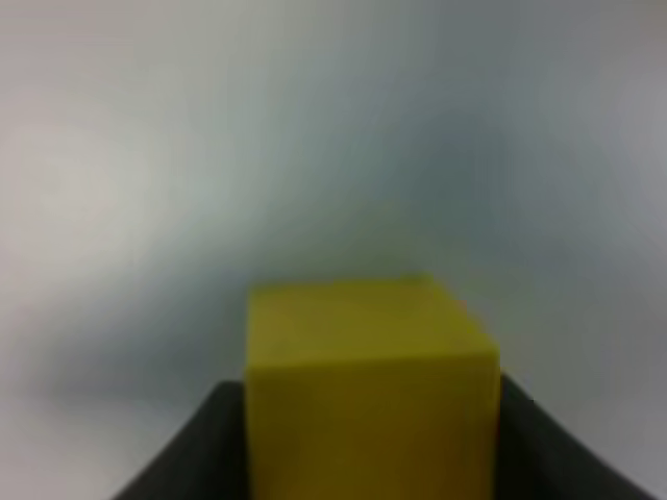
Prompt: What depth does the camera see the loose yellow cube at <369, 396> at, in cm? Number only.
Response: 10

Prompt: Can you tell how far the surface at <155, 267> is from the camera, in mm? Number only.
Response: 118

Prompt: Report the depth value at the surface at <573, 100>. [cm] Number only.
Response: 12

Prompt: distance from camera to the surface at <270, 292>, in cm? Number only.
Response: 12

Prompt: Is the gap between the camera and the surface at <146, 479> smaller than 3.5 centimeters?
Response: no

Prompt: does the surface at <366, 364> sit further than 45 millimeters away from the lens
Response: yes

